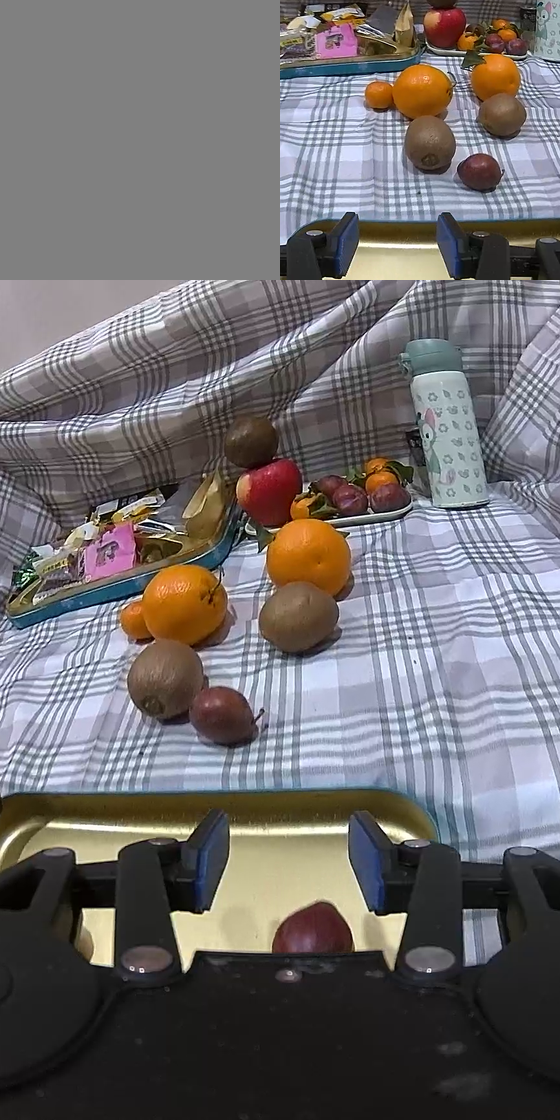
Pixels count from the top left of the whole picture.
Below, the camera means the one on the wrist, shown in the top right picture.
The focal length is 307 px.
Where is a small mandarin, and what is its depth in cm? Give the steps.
Location: (378, 94)
Edge pixels: (377, 81), (380, 110)
Apparent span = sqrt((380 - 377)^2 + (110 - 81)^2) = 29 px
Physical span: about 3.8 cm
Distance from the camera = focal length * physical span / apparent span = 307 * 3.8 / 29 = 40.2 cm
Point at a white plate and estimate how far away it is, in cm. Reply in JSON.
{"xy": [445, 51], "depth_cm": 50.3}
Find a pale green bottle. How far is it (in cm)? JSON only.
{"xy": [550, 11], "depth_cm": 47.0}
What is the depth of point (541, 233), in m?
0.277
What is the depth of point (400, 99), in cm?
36.1
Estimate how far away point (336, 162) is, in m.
0.335
